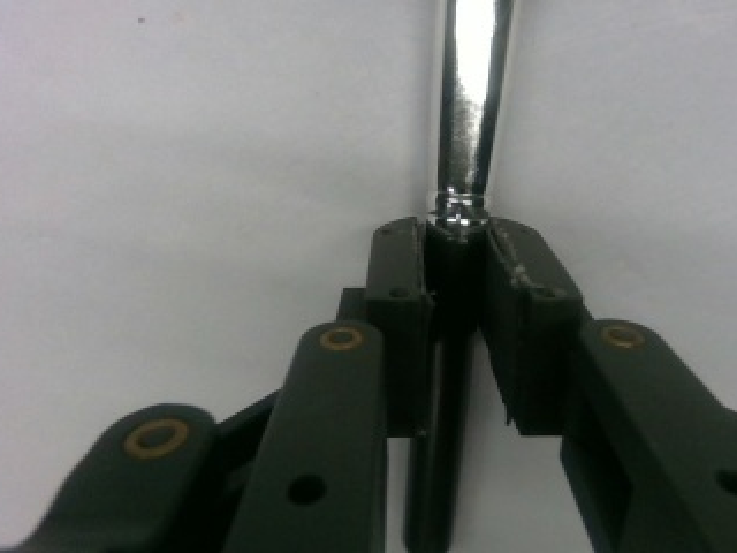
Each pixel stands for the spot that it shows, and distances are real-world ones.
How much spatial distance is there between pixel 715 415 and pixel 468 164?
0.05 metres

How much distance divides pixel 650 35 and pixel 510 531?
110 millimetres

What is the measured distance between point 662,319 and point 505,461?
0.153 feet

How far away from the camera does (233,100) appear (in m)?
0.10

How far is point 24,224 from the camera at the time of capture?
11.2 cm

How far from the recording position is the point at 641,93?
92mm

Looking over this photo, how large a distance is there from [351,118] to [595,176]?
50mm

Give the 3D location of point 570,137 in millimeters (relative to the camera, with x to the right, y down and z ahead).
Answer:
(40, -27, 95)

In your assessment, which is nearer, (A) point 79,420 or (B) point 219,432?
(B) point 219,432

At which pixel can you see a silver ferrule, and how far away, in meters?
[470, 104], 0.083 meters

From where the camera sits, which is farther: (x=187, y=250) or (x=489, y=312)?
(x=187, y=250)

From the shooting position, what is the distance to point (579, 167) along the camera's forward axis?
96 millimetres

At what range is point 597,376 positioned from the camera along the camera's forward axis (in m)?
0.06

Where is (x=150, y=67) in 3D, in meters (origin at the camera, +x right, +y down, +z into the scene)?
(-0.042, -0.041, 0.102)

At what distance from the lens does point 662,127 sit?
0.304ft

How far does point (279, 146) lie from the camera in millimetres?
102

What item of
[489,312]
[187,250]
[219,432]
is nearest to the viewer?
[219,432]

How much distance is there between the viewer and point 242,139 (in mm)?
103
